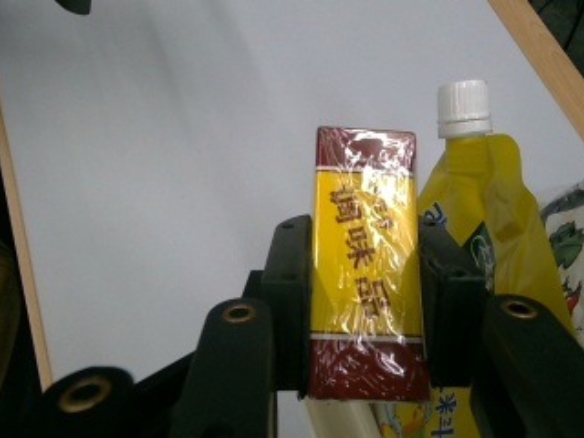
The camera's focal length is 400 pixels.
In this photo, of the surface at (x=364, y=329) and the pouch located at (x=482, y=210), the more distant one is the pouch located at (x=482, y=210).
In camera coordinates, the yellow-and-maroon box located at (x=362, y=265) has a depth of 3.5 in.
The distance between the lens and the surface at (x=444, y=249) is 3.4 in.
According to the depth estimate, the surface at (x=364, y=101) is 15.1 in from the camera.
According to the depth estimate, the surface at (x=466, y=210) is 6.0 in from the camera.
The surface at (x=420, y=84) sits 15.5 in from the camera.
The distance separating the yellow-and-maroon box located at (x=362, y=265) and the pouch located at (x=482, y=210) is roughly 3.2 in.
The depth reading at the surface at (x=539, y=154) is 14.7 in.
